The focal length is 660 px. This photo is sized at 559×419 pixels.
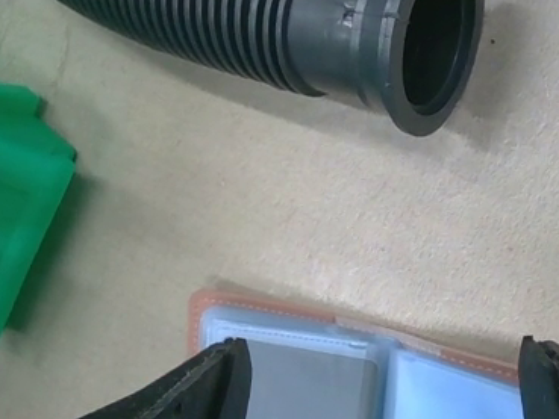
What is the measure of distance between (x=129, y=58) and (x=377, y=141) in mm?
117

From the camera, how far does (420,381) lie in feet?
0.647

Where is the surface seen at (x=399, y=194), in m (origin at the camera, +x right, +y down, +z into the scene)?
(0.040, -0.005, 0.215)

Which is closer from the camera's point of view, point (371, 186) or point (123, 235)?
point (371, 186)

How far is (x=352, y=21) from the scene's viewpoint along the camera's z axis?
0.551ft

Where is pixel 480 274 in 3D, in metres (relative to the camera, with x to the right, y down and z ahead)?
(0.064, 0.021, 0.201)

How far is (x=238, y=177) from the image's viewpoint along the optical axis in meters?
0.252

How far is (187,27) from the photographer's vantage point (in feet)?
0.672

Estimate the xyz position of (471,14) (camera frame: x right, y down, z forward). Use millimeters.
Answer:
(56, -57, 186)

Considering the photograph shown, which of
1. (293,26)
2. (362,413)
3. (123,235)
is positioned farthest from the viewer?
(123,235)

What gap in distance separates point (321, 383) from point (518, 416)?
0.063m

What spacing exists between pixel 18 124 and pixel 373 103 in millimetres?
171

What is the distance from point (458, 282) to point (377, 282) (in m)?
0.029

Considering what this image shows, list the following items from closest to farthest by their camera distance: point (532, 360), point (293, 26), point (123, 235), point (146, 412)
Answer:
point (146, 412) < point (532, 360) < point (293, 26) < point (123, 235)

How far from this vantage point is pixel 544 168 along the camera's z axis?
7.41 inches

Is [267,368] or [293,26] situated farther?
[267,368]

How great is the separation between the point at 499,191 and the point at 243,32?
3.53 inches

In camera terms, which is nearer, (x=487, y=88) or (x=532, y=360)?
(x=532, y=360)

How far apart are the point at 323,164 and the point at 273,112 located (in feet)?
0.092

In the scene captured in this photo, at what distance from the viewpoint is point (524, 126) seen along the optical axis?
191 millimetres

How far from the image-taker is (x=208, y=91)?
25.8 cm

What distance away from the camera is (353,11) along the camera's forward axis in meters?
0.168

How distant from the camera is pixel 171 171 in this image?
0.270m
